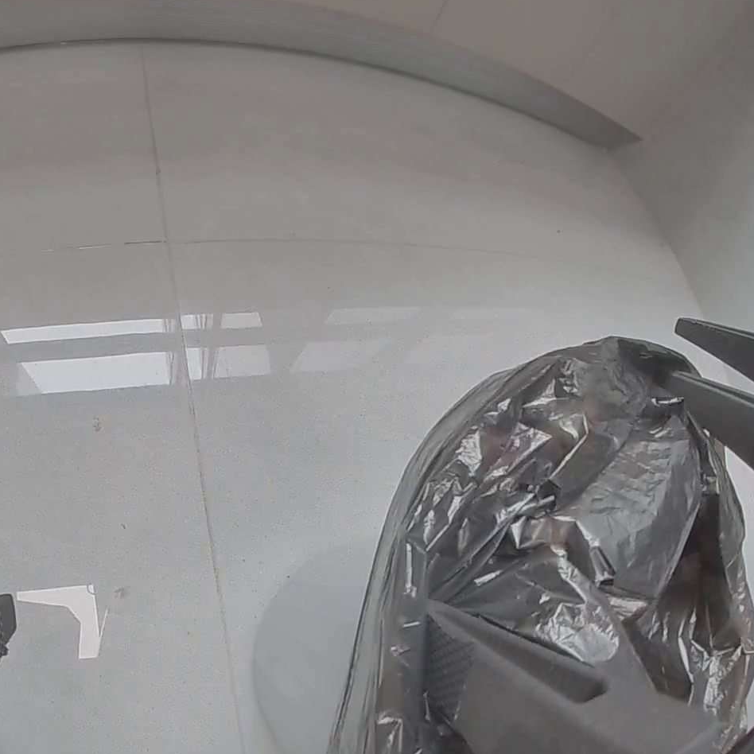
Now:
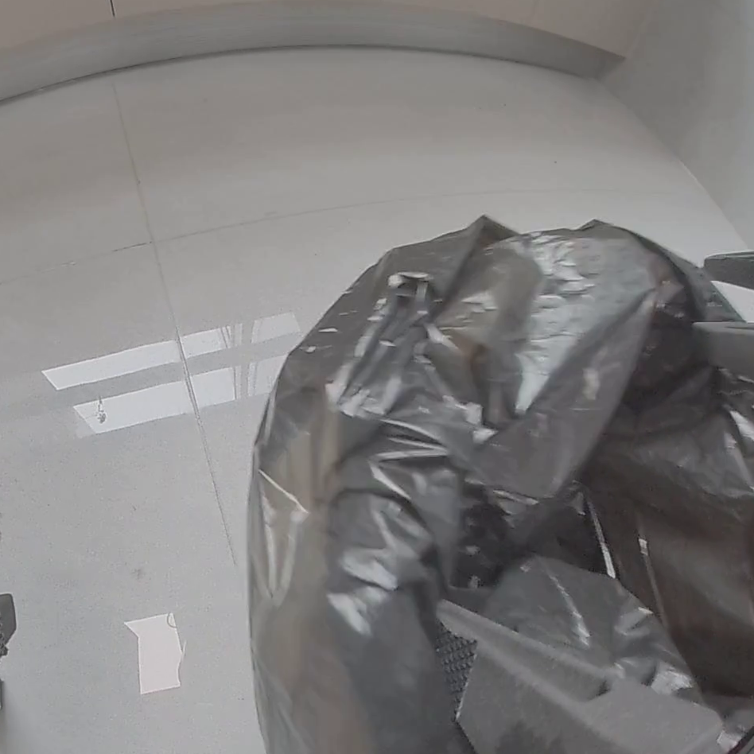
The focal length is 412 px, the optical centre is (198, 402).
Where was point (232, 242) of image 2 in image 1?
[248, 256]
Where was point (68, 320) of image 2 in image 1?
[68, 311]
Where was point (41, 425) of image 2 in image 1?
[30, 422]
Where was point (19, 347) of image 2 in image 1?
[12, 331]
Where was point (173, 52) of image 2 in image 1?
[210, 34]
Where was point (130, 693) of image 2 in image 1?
[103, 704]
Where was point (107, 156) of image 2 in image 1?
[127, 133]
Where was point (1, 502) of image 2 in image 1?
out of view
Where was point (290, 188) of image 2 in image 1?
[311, 209]
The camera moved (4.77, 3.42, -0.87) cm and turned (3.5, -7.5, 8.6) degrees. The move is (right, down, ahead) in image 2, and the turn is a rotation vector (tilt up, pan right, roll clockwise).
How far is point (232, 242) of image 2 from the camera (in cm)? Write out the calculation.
Match in image 1: (248, 256)
Lens distortion: small
Without the rotation = (248, 256) rotated by (-3.5, 7.5, -8.6) degrees = (281, 271)
Shift in x = 281 - 232 = 49 px
Pixels from centre = 281 - 198 = 83 px
Depth = (focal length * move right - pixels from centre * move ahead) / shift = (412 * 4.77 - 83 * (-0.87)) / 49 = (1965.24 - (-72.21)) / 49 = 2037.45 / 49 = 41.6 cm
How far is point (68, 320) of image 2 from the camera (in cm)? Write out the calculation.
Match in image 1: (68, 311)
Lens distortion: small
Without the rotation = (68, 311) rotated by (-3.5, 7.5, -8.6) degrees = (116, 355)
Shift in x = 116 - 68 = 48 px
Pixels from centre = 116 - 198 = -82 px
Depth = (focal length * move right - pixels from centre * move ahead) / shift = (412 * 4.77 - (-82) * (-0.87)) / 48 = (1965.24 - 71.34) / 48 = 1893.9 / 48 = 39.5 cm
